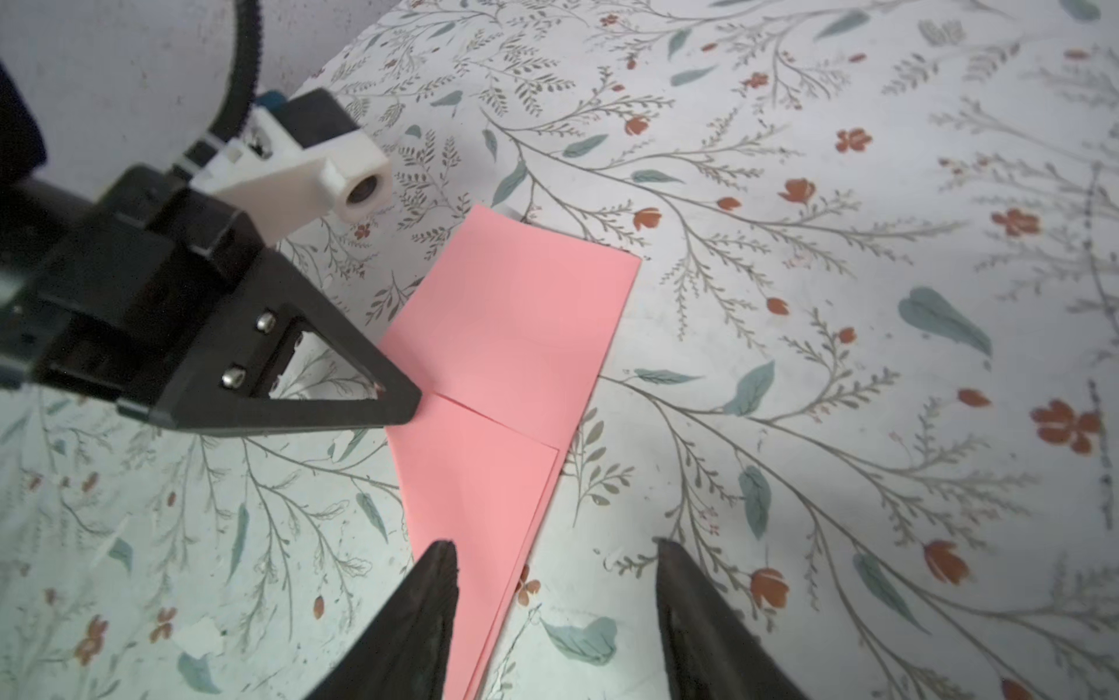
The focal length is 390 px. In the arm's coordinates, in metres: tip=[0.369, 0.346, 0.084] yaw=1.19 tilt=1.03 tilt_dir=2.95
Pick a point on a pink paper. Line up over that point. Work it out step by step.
Pink paper: at (472, 468)
Where the gripper would land: (603, 573)
Offset right in the picture ≈ -0.057 m
Offset up in the picture ≈ 0.041 m
Picture right, in the arm's axes = (cos(yaw), sin(yaw)) = (cos(1.19), sin(1.19)) = (0.372, 0.928)
Picture up, in the arm's axes = (-sin(yaw), cos(yaw)) = (-0.928, 0.372)
Move = offset right * picture right + offset up * picture up = -0.057 * (0.372, 0.928) + 0.041 * (-0.928, 0.372) = (-0.059, -0.038) m
Goal = tip + move = (0.369, 0.346) + (-0.059, -0.038) = (0.310, 0.308) m
Distance to move = sqrt((-0.059)^2 + (-0.038)^2) = 0.070 m
Lined up to begin with (within 0.02 m)? 0.070 >= 0.02, so no
